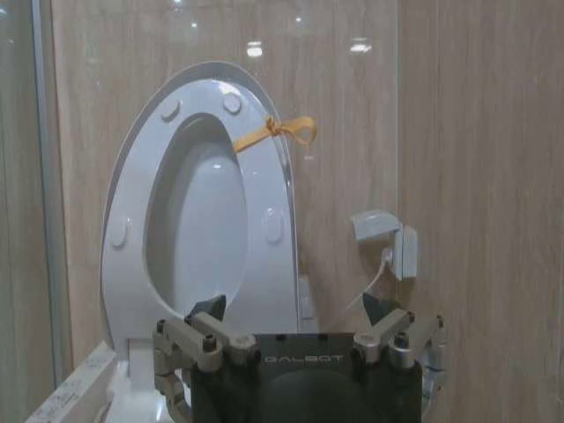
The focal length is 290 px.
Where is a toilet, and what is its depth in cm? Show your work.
Location: (200, 228)
Edges: (102, 245), (295, 237)
Size in pixels = √((295 − 102)² + (245 − 237)²) = 193 px
Real size ≈ 37.0 cm
Distance from the camera = focal length × real size / size in pixels = 290 × 37.0 / 193 = 55.6 cm
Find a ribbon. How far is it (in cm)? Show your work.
Location: (293, 127)
Edges: (243, 135), (317, 127)
Size in pixels = √((317 − 243)² + (135 − 127)²) = 74 px
Real size ≈ 14.3 cm
Distance from the camera = focal length × real size / size in pixels = 290 × 14.3 / 74 = 56.0 cm
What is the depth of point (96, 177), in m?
0.868
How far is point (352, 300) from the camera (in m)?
0.848
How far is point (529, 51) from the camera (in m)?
0.337
